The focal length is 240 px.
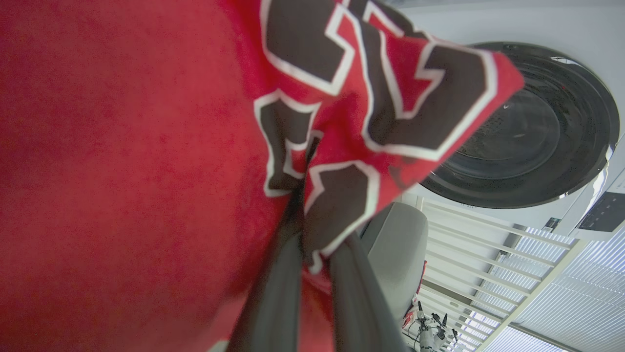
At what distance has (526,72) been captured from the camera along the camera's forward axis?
0.457m

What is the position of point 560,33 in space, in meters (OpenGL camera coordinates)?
(0.452, 0.254, -0.404)

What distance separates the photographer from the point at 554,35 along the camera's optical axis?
1.346ft

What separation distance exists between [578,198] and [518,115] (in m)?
0.262

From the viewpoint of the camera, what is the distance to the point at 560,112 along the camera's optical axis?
19.00 inches

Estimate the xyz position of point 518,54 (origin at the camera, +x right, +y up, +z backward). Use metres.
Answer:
(0.397, 0.229, -0.440)

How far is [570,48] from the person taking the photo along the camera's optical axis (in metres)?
0.407

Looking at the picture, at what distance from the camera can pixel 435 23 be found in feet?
1.618

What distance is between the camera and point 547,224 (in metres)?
0.646

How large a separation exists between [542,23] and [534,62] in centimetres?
6.8

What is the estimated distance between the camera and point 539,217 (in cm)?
65.9

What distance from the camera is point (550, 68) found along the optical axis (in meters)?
0.436
